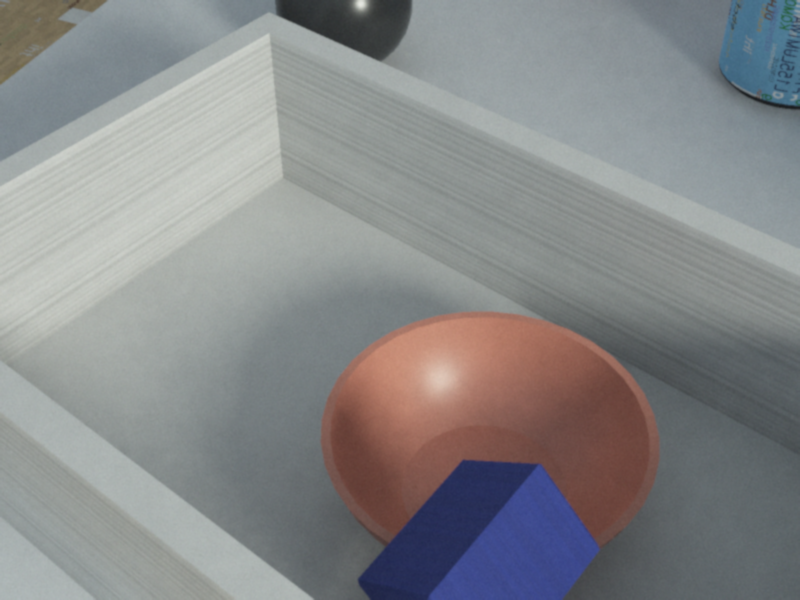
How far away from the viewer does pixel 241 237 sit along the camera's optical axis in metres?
0.47

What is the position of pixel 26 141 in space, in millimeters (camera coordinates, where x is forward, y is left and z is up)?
(529, 173, 73)

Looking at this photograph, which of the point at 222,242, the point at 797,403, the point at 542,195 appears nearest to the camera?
the point at 797,403

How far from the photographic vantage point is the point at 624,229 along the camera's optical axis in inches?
15.17

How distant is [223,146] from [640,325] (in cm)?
18.1

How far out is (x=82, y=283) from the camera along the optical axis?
1.423 feet

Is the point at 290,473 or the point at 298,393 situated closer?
the point at 290,473

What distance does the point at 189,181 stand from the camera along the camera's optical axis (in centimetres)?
45.6

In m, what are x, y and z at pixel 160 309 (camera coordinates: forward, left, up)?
(0.443, 0.093, -0.004)

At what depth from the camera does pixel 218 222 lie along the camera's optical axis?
1.578 ft

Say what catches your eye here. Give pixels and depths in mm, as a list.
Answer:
- bowl (488, 413): 395 mm

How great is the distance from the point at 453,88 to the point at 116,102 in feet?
0.64

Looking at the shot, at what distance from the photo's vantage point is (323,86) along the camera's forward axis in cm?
45.0

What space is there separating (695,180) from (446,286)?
13.3cm

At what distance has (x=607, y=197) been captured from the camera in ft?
1.25

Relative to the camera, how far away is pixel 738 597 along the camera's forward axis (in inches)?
13.75

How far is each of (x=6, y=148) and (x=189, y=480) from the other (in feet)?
0.73

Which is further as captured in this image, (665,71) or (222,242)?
(665,71)
